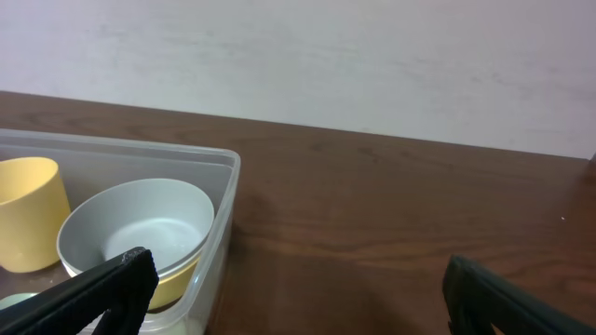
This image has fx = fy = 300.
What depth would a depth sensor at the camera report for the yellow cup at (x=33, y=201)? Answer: 24 centimeters.
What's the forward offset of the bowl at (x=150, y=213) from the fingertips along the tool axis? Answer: 18 centimeters.
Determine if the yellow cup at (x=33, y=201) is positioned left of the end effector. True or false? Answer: True.
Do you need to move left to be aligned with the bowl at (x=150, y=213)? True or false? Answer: True.
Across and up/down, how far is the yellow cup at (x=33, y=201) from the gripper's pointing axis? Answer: 21 centimeters left, 5 centimeters down.
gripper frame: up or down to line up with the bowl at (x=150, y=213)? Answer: Down.
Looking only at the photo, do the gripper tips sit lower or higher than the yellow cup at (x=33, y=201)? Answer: Lower.
